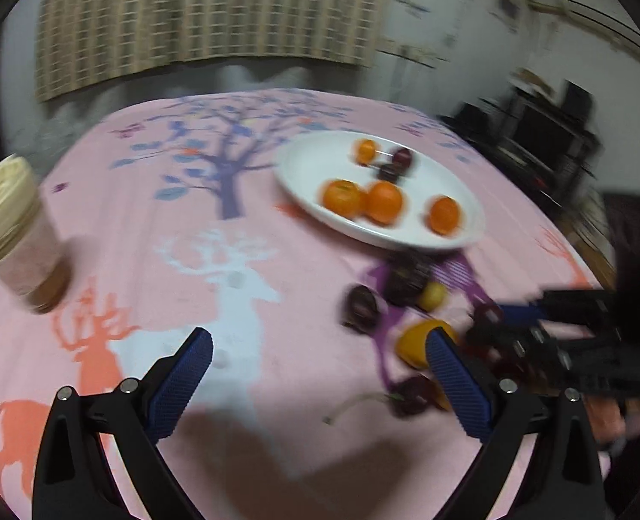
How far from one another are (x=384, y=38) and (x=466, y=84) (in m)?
0.576

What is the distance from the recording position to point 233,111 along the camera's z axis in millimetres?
448

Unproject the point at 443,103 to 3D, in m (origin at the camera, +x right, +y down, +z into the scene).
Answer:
(0.680, -0.858, 1.145)

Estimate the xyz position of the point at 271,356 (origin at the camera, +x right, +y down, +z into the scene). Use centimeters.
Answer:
(-3.2, 6.3, 16.2)

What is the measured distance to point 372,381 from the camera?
161 millimetres

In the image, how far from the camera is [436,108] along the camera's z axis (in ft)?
3.810

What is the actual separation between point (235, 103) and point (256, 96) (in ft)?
0.231

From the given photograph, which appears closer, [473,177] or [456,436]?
[456,436]

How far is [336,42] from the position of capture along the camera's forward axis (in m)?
0.730

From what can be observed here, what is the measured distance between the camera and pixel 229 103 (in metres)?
0.484

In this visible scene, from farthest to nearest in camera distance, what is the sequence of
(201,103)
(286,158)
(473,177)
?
(201,103)
(473,177)
(286,158)

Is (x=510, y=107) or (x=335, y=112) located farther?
(x=510, y=107)

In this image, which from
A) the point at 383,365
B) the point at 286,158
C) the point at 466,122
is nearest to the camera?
the point at 383,365

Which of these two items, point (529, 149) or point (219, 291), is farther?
point (529, 149)

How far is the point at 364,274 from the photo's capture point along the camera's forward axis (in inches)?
8.79

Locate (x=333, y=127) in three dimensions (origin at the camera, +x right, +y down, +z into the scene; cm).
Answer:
(2.5, -25.0, 45.5)

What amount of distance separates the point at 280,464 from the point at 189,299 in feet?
0.429

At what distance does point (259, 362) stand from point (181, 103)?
1.965 feet

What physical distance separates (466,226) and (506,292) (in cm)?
9.1

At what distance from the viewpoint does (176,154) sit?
1.044ft

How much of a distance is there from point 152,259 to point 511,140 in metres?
1.753

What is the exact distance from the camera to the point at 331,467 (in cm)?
11.7

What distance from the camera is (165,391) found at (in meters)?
0.067
